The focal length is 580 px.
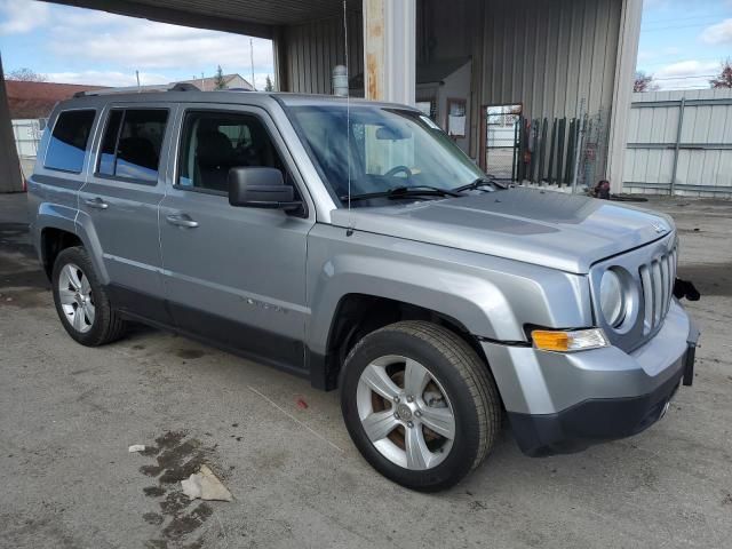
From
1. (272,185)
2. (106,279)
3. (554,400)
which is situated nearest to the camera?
(554,400)

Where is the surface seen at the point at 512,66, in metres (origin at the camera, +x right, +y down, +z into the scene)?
(4.04, -5.71, 16.06)

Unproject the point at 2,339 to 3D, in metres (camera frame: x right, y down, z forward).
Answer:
(-3.18, 0.57, 5.11)

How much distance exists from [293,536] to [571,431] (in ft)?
4.21

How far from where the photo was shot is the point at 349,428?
308 centimetres

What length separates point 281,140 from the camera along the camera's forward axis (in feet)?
10.4

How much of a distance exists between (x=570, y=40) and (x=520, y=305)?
1469 cm

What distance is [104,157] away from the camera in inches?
169

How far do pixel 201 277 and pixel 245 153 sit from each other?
2.64ft

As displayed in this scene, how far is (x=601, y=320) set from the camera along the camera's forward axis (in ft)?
7.84

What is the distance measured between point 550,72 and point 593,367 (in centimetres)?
1484

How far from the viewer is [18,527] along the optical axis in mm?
2625

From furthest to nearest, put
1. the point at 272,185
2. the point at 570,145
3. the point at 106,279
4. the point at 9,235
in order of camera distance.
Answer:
the point at 570,145, the point at 9,235, the point at 106,279, the point at 272,185

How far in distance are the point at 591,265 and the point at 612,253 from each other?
0.71 ft

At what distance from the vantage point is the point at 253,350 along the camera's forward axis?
3.51m

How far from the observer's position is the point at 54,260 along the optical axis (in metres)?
5.09

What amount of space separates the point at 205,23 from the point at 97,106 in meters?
15.9

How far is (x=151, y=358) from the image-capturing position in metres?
4.60

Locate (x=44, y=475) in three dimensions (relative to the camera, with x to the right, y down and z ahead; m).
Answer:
(-1.67, 1.04, 3.02)

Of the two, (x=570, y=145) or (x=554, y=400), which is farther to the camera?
(x=570, y=145)

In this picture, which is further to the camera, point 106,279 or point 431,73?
point 431,73

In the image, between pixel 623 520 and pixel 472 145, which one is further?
pixel 472 145

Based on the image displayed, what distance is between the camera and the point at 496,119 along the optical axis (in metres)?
28.3
